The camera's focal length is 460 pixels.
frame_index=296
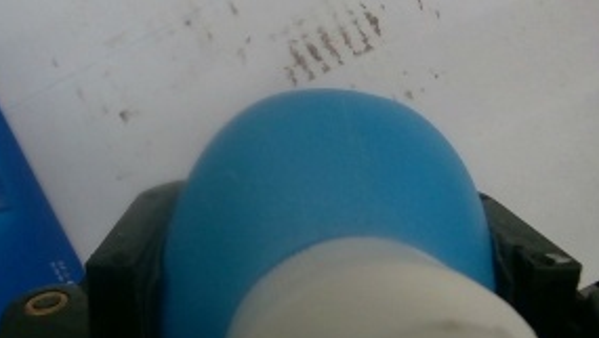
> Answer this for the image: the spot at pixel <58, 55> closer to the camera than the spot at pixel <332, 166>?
Nope.
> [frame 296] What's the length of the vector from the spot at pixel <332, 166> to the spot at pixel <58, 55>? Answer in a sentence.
From the spot at pixel <332, 166> to the spot at pixel <58, 55> it is 28.6 centimeters.
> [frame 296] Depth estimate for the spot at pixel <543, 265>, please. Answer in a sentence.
In camera coordinates, the spot at pixel <543, 265> has a depth of 7.9 centimeters.
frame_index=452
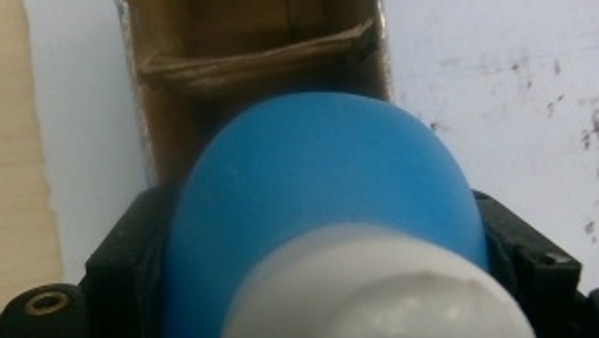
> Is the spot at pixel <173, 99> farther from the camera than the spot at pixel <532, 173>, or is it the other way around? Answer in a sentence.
When the spot at pixel <173, 99> and the spot at pixel <532, 173> are compared by camera distance, the farther is the spot at pixel <532, 173>.
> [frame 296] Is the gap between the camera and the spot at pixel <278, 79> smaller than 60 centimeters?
Yep.
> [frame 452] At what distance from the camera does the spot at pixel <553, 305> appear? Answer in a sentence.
In camera coordinates, the spot at pixel <553, 305> has a depth of 7.8 centimeters.
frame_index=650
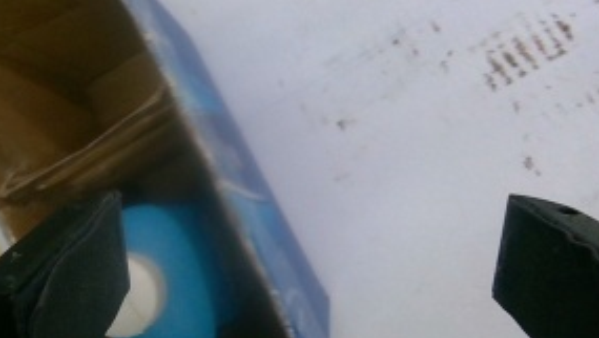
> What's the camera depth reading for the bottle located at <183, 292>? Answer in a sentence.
As far as I can tell, the bottle located at <183, 292> is 19.7 centimeters from the camera.
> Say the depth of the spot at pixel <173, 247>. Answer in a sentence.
In this image, the depth of the spot at pixel <173, 247> is roughly 19.9 centimeters.
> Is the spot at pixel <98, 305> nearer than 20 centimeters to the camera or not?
Yep.
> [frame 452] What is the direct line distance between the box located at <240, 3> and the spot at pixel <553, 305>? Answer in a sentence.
The distance from the box located at <240, 3> to the spot at pixel <553, 305> is 31.7 centimeters.
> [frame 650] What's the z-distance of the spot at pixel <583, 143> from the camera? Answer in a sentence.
The estimated depth of the spot at pixel <583, 143> from the camera is 35.9 centimeters.
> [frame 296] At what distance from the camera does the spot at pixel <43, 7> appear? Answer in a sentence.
The spot at pixel <43, 7> sits 29.5 centimeters from the camera.
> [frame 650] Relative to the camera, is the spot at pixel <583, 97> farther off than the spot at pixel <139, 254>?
Yep.
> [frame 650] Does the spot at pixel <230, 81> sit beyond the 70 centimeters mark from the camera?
Nope.
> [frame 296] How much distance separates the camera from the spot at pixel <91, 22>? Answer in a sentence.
The camera is separated from the spot at pixel <91, 22> by 29.8 centimeters.
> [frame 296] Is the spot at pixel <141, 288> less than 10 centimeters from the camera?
Yep.
